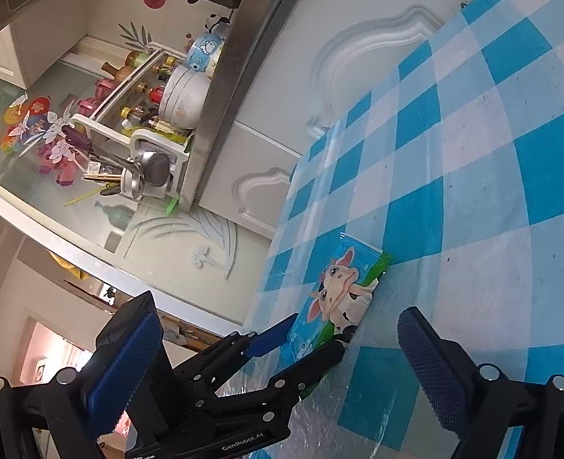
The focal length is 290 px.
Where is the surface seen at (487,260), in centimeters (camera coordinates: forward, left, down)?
(11.9, -10.2, 1.5)

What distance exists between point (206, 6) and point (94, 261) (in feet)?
2.920

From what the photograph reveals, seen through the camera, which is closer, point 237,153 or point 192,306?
point 237,153

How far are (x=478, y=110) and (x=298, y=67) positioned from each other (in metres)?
0.282

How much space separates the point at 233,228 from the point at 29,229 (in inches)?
27.19

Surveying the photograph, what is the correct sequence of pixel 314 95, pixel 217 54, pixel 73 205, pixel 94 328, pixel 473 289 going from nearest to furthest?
pixel 473 289 < pixel 314 95 < pixel 217 54 < pixel 73 205 < pixel 94 328

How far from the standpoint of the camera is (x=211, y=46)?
1.890 feet

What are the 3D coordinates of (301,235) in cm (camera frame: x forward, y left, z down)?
(36.8, -2.4, 0.7)

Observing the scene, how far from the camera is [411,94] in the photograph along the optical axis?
25.4 centimetres

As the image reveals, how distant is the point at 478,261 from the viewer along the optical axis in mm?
124

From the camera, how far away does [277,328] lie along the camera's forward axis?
0.798 feet

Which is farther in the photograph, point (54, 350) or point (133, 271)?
point (54, 350)

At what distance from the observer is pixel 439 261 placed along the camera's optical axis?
15.1 cm

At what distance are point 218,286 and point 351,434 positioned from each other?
2.623 ft

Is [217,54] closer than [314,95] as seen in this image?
No

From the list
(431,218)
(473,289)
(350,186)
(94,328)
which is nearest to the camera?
(473,289)

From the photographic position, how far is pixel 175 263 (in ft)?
2.846

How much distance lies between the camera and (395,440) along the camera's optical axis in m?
0.114

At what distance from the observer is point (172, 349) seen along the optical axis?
8.107 ft

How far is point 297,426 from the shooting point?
0.190 metres

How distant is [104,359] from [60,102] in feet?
4.006

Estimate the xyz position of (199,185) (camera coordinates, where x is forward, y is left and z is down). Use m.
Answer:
(0.730, 0.211, -0.114)

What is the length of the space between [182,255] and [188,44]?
784 millimetres
